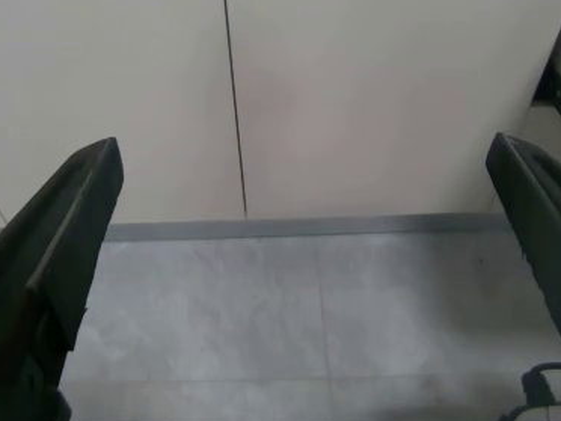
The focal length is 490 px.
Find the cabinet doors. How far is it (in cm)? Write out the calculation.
Position in the image: (243, 33)
Opposite edges: (232, 57), (546, 57)
Size in pixels = 546 − 232 = 314 px
True size ≈ 41.0 cm
Distance = focal length × true size ÷ size in pixels = 490 × 41.0 ÷ 314 = 64.0 cm
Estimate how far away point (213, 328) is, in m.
0.83
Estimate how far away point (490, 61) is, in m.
0.63
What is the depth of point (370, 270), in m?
0.90
